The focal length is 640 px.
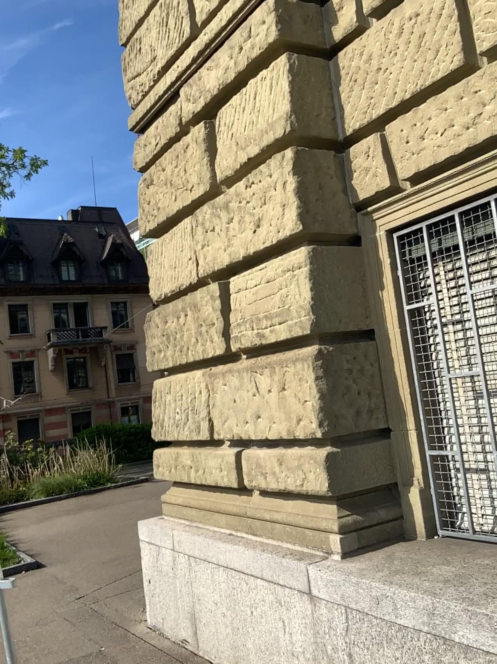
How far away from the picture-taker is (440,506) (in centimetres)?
319

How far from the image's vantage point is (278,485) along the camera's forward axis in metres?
3.35

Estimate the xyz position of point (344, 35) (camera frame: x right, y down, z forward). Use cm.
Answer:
(49, -151, 324)

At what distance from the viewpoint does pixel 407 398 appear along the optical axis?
323cm

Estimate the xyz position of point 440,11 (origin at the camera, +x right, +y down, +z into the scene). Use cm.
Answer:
(84, -139, 277)

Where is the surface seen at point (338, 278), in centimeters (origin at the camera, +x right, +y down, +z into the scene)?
(46, -27, 326)

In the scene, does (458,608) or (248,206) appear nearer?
(458,608)

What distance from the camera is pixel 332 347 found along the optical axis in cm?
318

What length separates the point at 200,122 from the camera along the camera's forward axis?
13.0 ft

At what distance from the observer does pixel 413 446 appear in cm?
321

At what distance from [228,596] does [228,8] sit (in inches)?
132

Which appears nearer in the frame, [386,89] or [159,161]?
[386,89]

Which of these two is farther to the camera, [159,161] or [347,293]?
[159,161]

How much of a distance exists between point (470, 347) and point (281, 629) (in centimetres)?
165

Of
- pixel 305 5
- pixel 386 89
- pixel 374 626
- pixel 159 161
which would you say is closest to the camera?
pixel 374 626

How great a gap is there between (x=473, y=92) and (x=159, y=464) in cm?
317

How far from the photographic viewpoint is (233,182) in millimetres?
3662

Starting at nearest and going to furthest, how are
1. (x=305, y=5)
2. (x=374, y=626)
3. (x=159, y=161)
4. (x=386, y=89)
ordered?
(x=374, y=626)
(x=386, y=89)
(x=305, y=5)
(x=159, y=161)

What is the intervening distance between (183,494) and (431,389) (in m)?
1.95

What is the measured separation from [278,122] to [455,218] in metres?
1.08

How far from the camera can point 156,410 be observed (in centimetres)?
463

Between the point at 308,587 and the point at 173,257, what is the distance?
228 cm

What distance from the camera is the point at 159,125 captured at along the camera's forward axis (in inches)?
174
